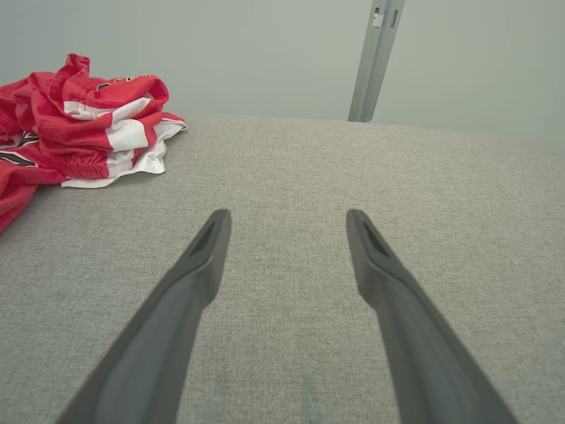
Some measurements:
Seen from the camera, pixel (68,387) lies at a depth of 5.7 inches.
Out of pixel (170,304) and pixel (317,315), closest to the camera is pixel (170,304).
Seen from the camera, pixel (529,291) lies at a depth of 8.1 inches.
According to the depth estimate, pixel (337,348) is 6.7 inches from the camera.
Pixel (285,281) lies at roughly 7.8 inches from the camera.
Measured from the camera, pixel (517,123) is 25.9 inches away.
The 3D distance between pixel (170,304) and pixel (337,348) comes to 5.1 inches.
